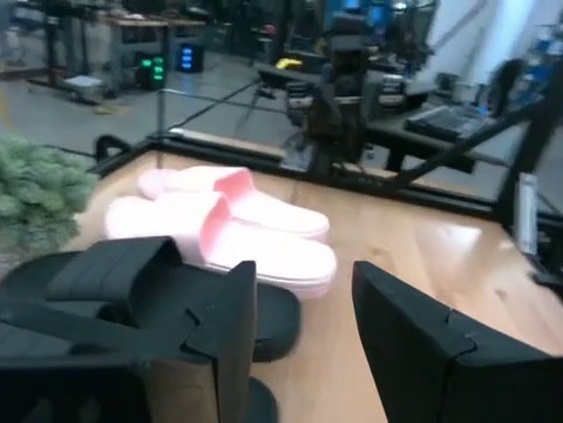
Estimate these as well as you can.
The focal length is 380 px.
(1) When you look at this photo, can you tell me which of the two, the surface at [103, 96] or the surface at [359, 185], is positioned farther away from the camera that took it?
Solution: The surface at [103, 96].
(2) When you look at this photo, can you tell me which of the two, the surface at [12, 59] or the surface at [524, 158], is positioned farther away from the camera that took it?
Solution: The surface at [12, 59].
(3) When you look at this photo, can you tell me which of the two, the surface at [292, 148] or the surface at [135, 169], is positioned farther away from the camera that took it?
Solution: The surface at [292, 148].
(4) What distance separates the surface at [81, 74] from the camera?
Solution: 443.3 cm.
(5) The surface at [292, 148] to the surface at [103, 96], how far?
Solution: 409.3 cm.
